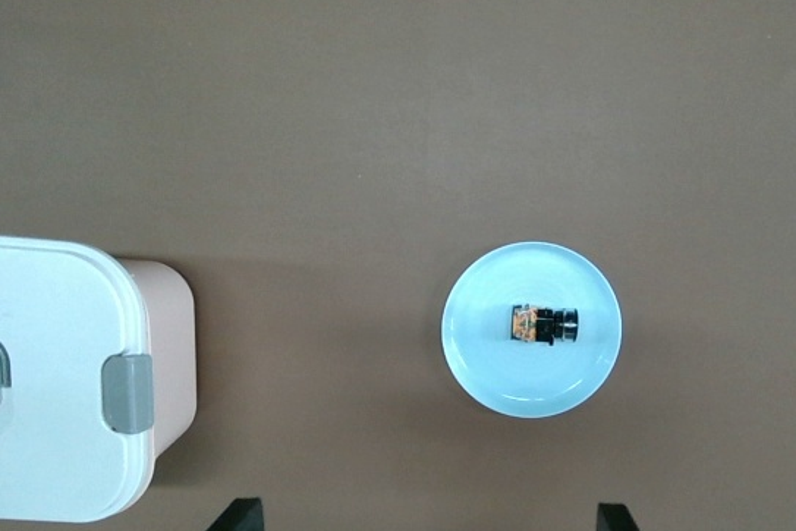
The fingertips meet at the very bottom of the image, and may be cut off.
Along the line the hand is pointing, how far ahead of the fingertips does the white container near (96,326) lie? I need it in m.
0.293 meters forward.
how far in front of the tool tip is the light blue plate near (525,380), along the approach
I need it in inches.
17.2 inches along the approach axis.
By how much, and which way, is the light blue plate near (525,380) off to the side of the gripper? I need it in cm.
About 7.1 centimeters to the right, I think.
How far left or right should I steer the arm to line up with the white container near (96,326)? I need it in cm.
About 28.8 centimeters to the left.
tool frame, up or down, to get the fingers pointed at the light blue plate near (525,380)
Go down.
